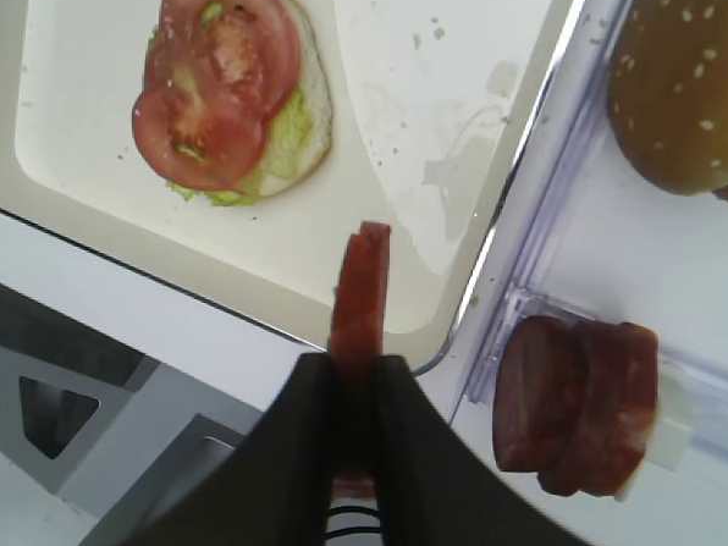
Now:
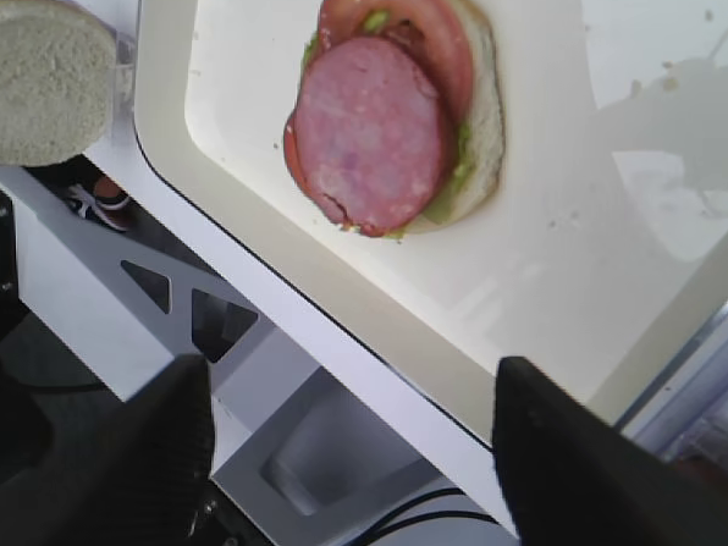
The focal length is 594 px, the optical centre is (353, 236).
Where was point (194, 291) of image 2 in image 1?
[22, 379]
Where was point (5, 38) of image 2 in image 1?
out of view
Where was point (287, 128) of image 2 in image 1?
[135, 112]
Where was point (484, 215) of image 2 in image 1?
[325, 172]
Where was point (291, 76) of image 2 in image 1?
[131, 87]
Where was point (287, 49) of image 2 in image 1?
[125, 63]
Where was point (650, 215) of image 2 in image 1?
[448, 138]
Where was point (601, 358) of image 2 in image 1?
[437, 270]
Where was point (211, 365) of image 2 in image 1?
[51, 462]
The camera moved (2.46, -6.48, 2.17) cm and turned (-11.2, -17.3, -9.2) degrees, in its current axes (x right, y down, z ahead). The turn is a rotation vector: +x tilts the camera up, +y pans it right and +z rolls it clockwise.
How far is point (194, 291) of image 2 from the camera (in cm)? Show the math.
Match in image 1: (22, 379)
Lens distortion: small
Corrected for the turn = (22, 379) rotated by (11.2, 17.3, 9.2) degrees = (225, 217)
Parallax in y = 217 − 291 = -74 px
Pixels from centre = 217 − 236 = -19 px
Depth = (focal length × move down − pixels from centre × move ahead) / parallax = (594 × (-6.48) − (-19) × 2.17) / (-74) = (-3849.12 − (-41.23)) / (-74) = -3807.89 / (-74) = 51.5 cm
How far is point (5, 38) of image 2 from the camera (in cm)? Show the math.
Match in image 1: out of view, so can't triangulate
Estimated depth ≈ 27.0 cm
